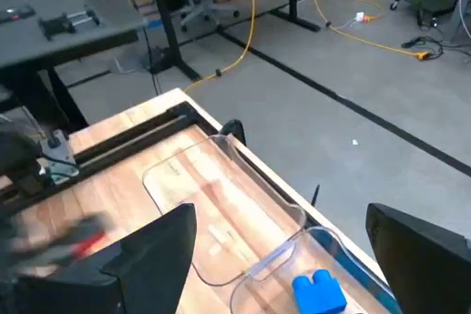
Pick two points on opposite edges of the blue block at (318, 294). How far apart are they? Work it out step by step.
Actual size ~ 6.3 cm
Opposite edges: (296, 302), (339, 287)
Size in the image = sqrt((339 - 296)**2 + (302 - 287)**2) = 46 px
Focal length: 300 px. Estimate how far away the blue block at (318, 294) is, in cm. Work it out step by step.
Depth = focal length * actual size / size in the image = 300 * 6.3 / 46 = 41.1 cm
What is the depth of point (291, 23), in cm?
330.6
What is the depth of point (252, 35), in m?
3.170
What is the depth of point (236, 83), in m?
2.517
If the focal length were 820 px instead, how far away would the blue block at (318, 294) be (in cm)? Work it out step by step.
Depth = focal length * actual size / size in the image = 820 * 6.3 / 46 = 112.3 cm
